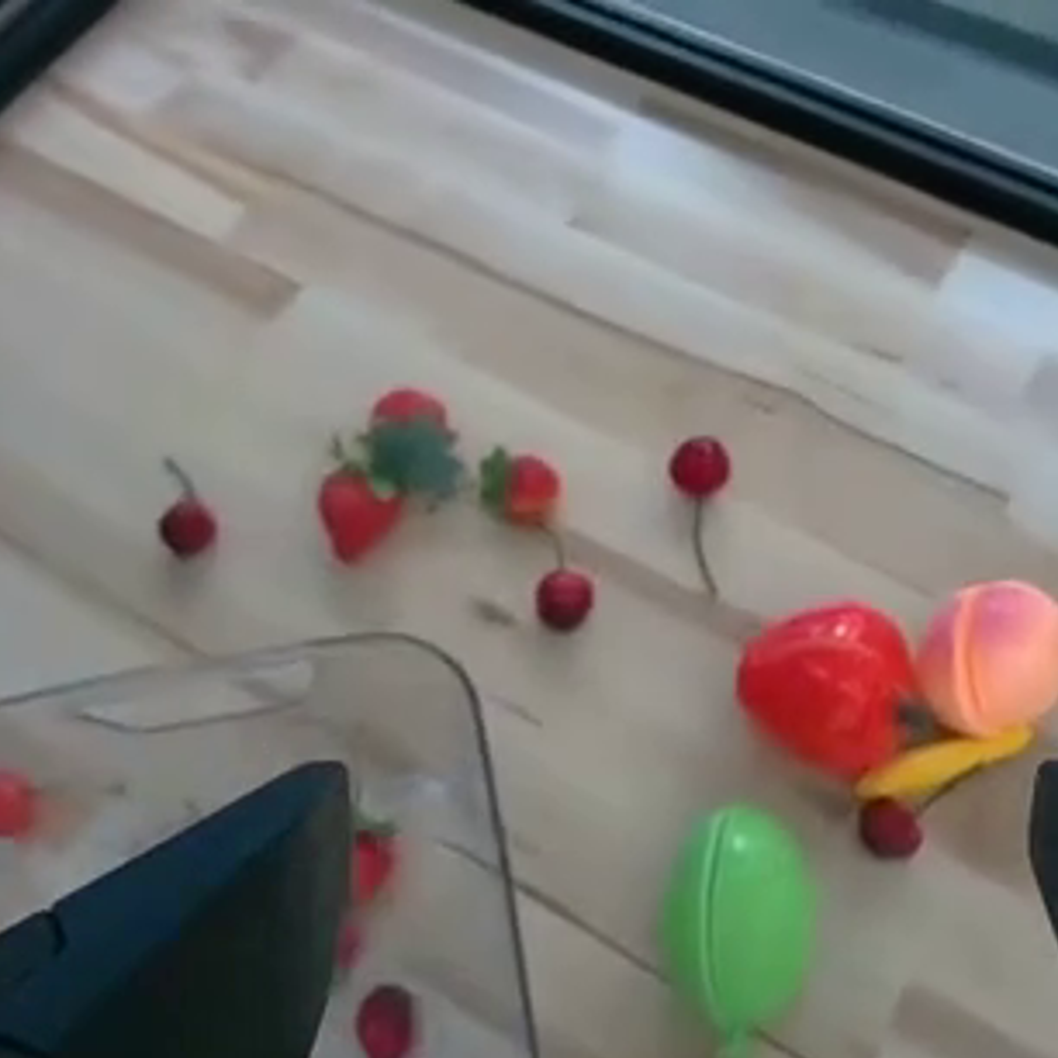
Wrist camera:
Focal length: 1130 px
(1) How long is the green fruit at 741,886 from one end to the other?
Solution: It's 7.1 cm long.
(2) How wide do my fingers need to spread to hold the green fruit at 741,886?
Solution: I'd estimate 4.8 cm.
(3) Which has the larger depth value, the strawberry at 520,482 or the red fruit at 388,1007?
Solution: Farther: the strawberry
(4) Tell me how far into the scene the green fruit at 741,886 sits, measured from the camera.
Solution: It's about 35.6 cm away.
